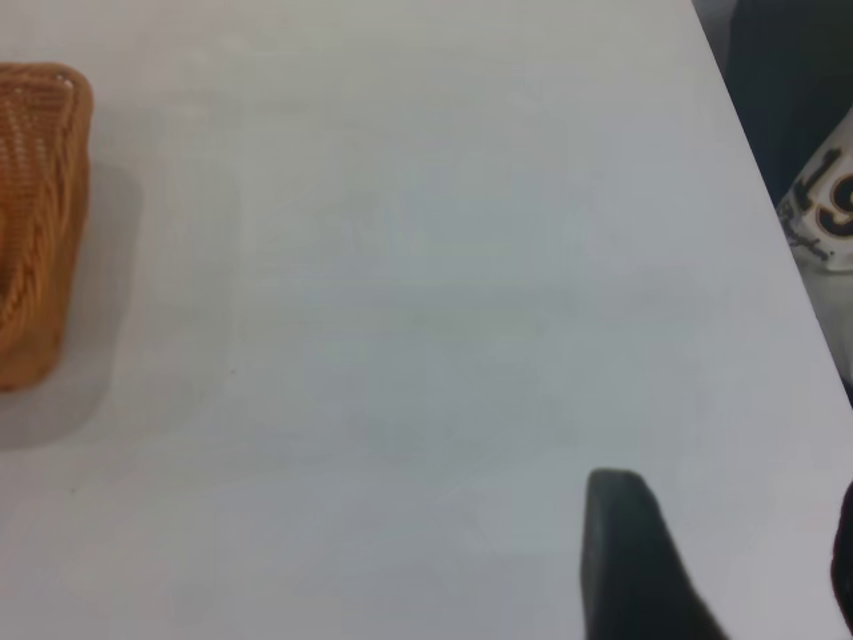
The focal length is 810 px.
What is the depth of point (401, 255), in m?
0.518
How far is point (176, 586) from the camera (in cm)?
40.6
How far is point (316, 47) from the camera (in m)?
0.615
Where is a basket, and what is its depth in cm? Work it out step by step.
Position in the image: (45, 99)
Edge pixels: (46, 64), (46, 375)
Size in the image = 375 - 64 = 311 px
Actual size ≈ 17.9 cm
Distance = focal length * actual size / size in the image = 810 * 17.9 / 311 = 46.6 cm
